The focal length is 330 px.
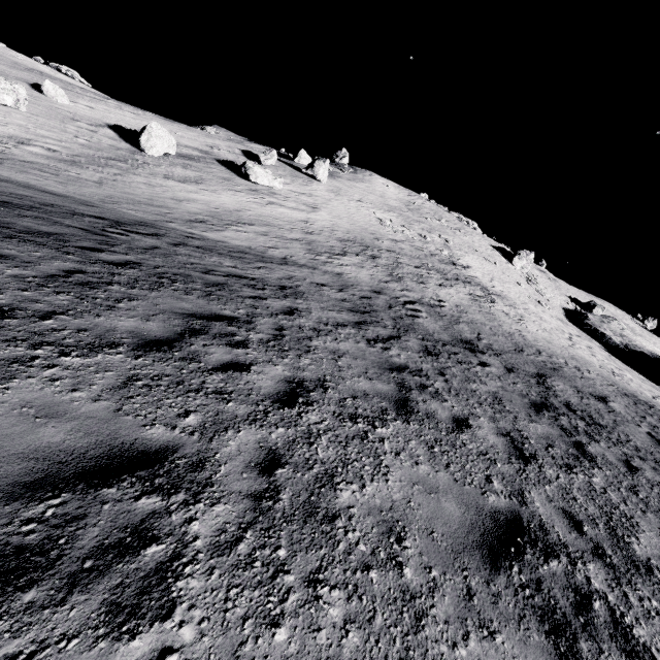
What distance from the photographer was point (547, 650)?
264 cm

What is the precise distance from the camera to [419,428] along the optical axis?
529 centimetres

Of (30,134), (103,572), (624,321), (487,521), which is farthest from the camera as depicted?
(624,321)

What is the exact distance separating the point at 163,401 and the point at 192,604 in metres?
2.20

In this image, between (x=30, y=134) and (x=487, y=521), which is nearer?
(x=487, y=521)

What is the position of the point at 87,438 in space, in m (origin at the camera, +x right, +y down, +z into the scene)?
(-2.20, 0.99, 2.99)

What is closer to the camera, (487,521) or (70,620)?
(70,620)

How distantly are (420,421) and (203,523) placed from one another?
384 centimetres

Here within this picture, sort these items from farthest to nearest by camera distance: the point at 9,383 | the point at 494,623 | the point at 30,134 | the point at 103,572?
the point at 30,134, the point at 9,383, the point at 494,623, the point at 103,572

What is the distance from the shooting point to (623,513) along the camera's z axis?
198 inches

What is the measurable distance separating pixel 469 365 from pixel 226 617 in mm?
8984

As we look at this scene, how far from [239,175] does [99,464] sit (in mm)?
29690

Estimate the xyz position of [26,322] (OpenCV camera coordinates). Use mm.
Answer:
(-4005, -102, 4352)

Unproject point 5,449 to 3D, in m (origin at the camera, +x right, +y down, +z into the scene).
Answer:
(-2.60, 0.95, 2.64)

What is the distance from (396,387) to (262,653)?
491 centimetres

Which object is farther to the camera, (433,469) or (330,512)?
(433,469)

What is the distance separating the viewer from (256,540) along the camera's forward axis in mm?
2650

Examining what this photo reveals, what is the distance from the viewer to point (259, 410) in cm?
427

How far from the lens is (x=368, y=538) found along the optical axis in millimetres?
3035

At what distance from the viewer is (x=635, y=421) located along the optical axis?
10.4 metres

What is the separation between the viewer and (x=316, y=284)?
42.6 feet

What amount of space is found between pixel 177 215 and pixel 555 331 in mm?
25332

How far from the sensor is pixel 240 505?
114 inches
